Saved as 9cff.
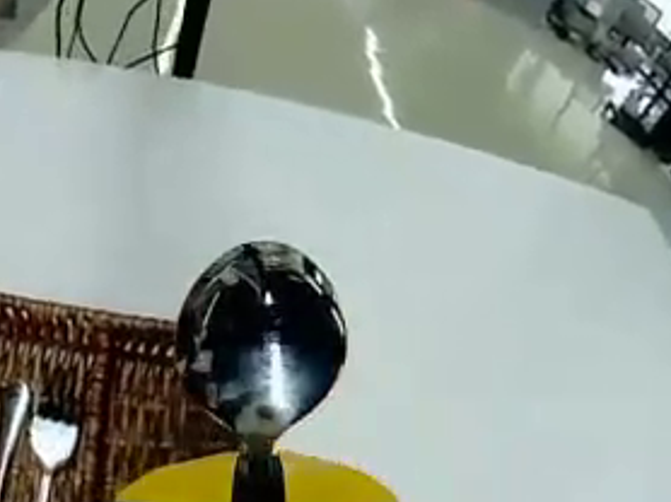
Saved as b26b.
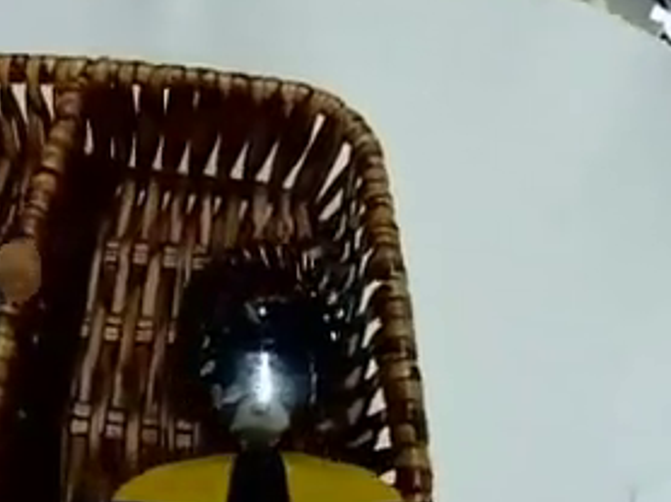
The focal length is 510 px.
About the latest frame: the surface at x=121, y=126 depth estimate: 143 mm.
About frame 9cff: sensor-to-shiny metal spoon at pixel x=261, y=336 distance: 133 mm.
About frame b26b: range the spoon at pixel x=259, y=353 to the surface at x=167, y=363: 27 mm.
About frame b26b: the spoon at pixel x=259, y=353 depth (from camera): 133 mm.
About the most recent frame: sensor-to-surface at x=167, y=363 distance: 136 mm.
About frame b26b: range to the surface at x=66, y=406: 116 mm.
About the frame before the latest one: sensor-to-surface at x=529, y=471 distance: 382 mm.
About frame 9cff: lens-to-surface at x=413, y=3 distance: 3443 mm.
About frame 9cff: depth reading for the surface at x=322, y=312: 145 mm.
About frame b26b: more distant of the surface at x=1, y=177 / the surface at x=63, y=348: The surface at x=1, y=177.
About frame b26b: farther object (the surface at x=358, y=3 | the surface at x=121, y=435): The surface at x=358, y=3.
